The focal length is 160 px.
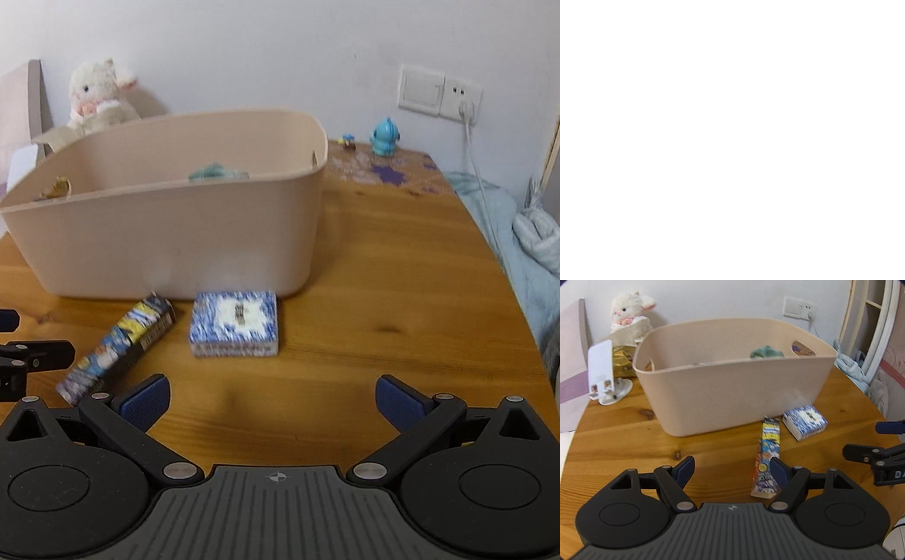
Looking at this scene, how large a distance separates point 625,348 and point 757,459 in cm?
38.9

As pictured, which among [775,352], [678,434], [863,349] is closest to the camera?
[678,434]

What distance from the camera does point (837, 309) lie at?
524mm

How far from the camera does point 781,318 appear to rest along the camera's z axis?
548 millimetres

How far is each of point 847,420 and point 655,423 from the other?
359mm

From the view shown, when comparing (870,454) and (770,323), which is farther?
(770,323)

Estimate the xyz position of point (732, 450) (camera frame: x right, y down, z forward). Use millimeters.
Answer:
(-1, 41, 216)

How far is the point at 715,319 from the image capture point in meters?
0.278

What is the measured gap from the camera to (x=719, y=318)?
278 mm

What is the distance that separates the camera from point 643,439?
220 millimetres

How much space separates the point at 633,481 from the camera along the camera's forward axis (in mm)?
75

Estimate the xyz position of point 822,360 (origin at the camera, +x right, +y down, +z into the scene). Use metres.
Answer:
(0.118, -0.080, 0.177)

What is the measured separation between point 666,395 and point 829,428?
0.857 feet

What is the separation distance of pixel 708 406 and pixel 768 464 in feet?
0.313

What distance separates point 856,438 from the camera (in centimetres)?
23.6

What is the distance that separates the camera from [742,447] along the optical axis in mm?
220

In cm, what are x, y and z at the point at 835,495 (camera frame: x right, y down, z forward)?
(4.8, 3.5, 5.9)

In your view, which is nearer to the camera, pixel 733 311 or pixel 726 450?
pixel 726 450

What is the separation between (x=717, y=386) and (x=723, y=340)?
20.6cm

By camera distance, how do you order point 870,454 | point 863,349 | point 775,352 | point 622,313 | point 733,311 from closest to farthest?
point 870,454, point 775,352, point 622,313, point 733,311, point 863,349

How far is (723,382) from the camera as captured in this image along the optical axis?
15.7cm

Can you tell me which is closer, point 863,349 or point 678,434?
point 678,434

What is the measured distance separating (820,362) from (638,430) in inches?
11.44
